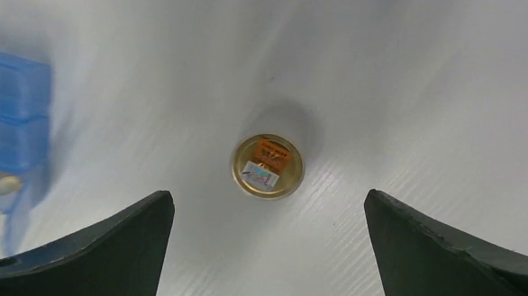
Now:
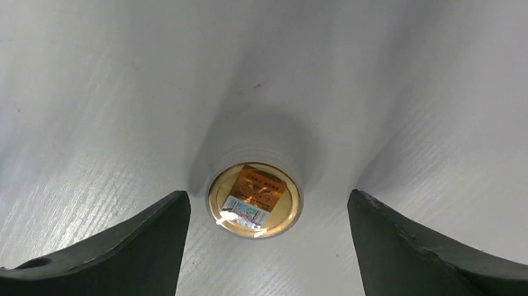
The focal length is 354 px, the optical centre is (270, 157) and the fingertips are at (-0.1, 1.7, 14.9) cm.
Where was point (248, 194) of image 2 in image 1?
[263, 159]
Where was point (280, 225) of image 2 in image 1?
[287, 188]
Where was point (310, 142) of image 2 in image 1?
[311, 123]
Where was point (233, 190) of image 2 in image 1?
[251, 156]
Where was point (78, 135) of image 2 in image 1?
[135, 118]
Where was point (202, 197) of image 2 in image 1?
[227, 163]
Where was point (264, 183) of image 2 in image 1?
[275, 150]
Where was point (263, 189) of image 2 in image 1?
[274, 156]
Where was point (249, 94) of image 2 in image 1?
[266, 85]
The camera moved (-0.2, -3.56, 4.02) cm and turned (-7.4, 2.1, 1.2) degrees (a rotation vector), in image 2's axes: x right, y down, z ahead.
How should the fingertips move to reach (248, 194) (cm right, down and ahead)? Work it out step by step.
In image 1: (263, 159)
Lens distortion: small
Corrected for the turn = (263, 159) rotated by (7.4, -2.1, -1.2) degrees = (249, 113)
Parallax in y = 113 - 194 = -81 px
Pixels from centre = 113 - 157 = -44 px
Depth = (focal length · move down - pixels from centre · move ahead) / parallax = (354 · (-3.56) - (-44) · 4.02) / (-81) = (-1260.24 - (-176.88)) / (-81) = -1083.36 / (-81) = 13.4 cm
Right of the camera = (x - centre x) · depth / focal length = (248 - 270) · 13.4 / 354 = -0.8 cm
Down from the camera = (y - centre y) · depth / focal length = (194 - 157) · 13.4 / 354 = 1.4 cm
Offset = (right, down, depth) - fingertips = (-0.8, 1.4, 13.4) - (-0.1, 1.7, 14.9) = (-0.7, -0.3, -1.5) cm
Between the fingers? maybe
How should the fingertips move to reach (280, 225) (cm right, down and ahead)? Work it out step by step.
In image 1: (287, 188)
Lens distortion: small
Corrected for the turn = (287, 188) rotated by (7.4, -2.1, -1.2) degrees = (274, 142)
Parallax in y = 142 - 225 = -83 px
Pixels from centre = 142 - 157 = -15 px
Depth = (focal length · move down - pixels from centre · move ahead) / parallax = (354 · (-3.56) - (-15) · 4.02) / (-83) = (-1260.24 - (-60.3)) / (-83) = -1199.94 / (-83) = 14.5 cm
Right of the camera = (x - centre x) · depth / focal length = (280 - 270) · 14.5 / 354 = 0.4 cm
Down from the camera = (y - centre y) · depth / focal length = (225 - 157) · 14.5 / 354 = 2.8 cm
Offset = (right, down, depth) - fingertips = (0.4, 2.8, 14.5) - (-0.1, 1.7, 14.9) = (0.5, 1.1, -0.4) cm
Between the fingers? yes
